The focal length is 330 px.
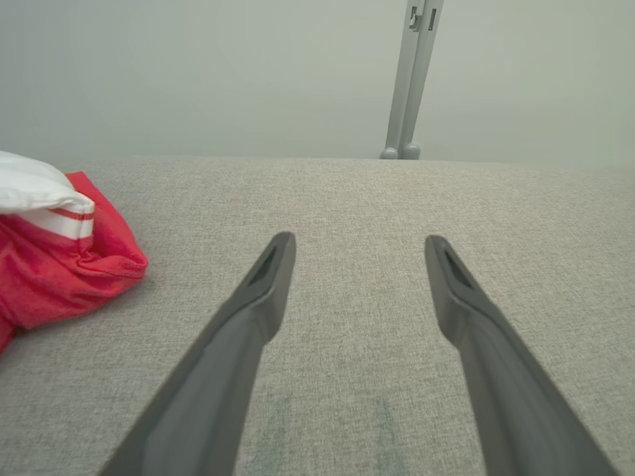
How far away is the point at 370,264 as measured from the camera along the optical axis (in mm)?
217

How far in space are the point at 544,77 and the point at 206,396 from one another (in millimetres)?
806

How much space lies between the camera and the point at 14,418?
0.147 metres

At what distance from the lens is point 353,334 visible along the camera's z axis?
17.7 centimetres

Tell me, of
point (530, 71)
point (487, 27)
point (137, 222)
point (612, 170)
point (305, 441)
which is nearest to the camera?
point (305, 441)

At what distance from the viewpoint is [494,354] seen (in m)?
0.062

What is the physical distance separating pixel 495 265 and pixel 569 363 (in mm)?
75

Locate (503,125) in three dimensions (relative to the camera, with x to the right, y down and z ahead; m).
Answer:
(0.408, -0.248, 0.663)

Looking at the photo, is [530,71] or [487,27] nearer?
[487,27]

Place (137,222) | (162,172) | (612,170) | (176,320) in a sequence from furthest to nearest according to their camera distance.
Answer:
(612,170) > (162,172) > (137,222) > (176,320)

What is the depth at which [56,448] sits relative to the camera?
0.455 ft

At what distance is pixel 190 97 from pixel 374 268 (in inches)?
20.18

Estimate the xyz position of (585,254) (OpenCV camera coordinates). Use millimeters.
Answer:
(209, 14, 229)

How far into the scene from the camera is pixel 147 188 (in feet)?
0.947

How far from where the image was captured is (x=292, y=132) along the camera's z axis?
2.043 feet

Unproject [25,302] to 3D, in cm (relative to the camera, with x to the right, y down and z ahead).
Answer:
(-13.7, 3.0, 15.9)

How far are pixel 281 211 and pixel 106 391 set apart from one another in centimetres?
15.6

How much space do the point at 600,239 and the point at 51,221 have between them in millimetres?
377

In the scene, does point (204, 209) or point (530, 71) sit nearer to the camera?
point (204, 209)

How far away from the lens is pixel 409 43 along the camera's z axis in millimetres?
538

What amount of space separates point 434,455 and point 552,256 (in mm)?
176

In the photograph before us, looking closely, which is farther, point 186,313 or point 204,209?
point 204,209

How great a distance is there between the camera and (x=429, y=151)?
0.690m
